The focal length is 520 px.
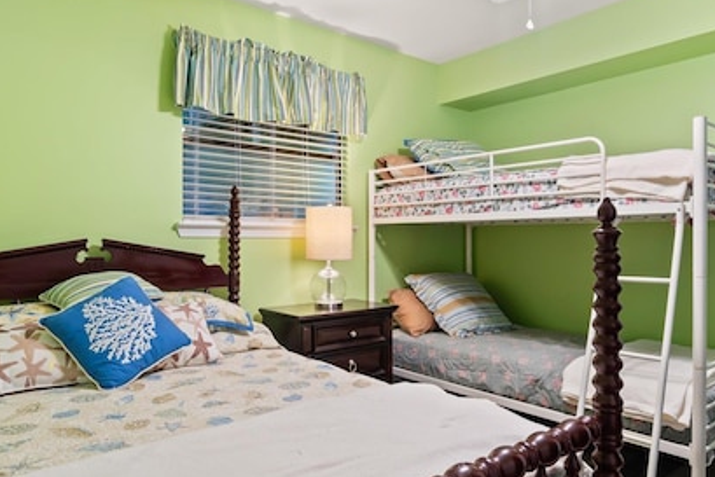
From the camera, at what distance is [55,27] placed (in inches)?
97.6

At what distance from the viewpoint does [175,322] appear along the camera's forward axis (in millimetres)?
2083

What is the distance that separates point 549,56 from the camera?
3.27 meters

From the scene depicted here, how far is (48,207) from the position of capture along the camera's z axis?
2453 mm

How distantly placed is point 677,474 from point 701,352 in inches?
32.6

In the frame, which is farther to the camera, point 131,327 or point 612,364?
point 131,327

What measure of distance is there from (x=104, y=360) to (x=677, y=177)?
7.41ft

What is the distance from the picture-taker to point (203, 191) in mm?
2969

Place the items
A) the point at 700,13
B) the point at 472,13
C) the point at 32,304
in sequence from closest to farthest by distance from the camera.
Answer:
the point at 32,304, the point at 700,13, the point at 472,13

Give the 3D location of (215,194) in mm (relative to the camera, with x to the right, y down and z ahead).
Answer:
(-800, -247, 3012)

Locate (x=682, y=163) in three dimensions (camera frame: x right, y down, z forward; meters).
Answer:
(1.33, -0.31, 2.11)

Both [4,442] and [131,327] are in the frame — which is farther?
[131,327]

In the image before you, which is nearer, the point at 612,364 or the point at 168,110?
the point at 612,364

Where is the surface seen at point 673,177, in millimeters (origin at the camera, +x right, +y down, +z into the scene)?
(1302, -251, 2114)

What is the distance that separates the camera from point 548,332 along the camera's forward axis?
3.29 metres

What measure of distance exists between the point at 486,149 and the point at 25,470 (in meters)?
3.61

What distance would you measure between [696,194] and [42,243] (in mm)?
2791

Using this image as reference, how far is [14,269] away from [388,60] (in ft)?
8.56

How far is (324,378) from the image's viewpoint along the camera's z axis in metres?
1.81

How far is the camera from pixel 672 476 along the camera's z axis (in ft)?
7.92

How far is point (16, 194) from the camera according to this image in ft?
7.80

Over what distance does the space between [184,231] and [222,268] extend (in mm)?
286

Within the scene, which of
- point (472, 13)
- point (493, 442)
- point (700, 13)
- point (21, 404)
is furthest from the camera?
point (472, 13)
